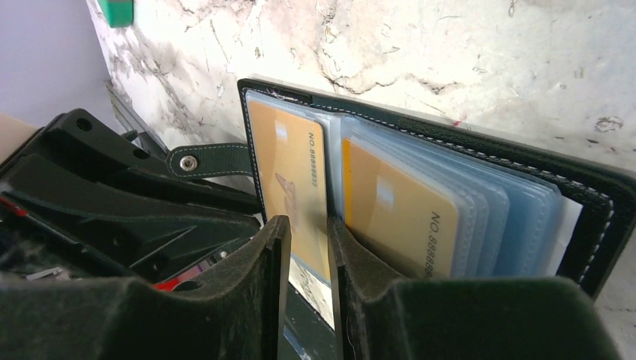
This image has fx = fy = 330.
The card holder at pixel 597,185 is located 4.1 inches from the end effector's fingertips.
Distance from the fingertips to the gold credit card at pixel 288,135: 1.6 inches.
